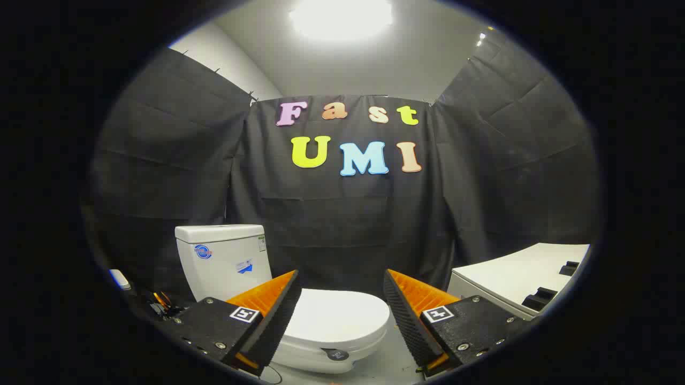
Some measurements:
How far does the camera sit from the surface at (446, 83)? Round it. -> 1.8 meters
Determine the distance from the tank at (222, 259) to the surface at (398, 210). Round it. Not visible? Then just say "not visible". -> 1.1 meters
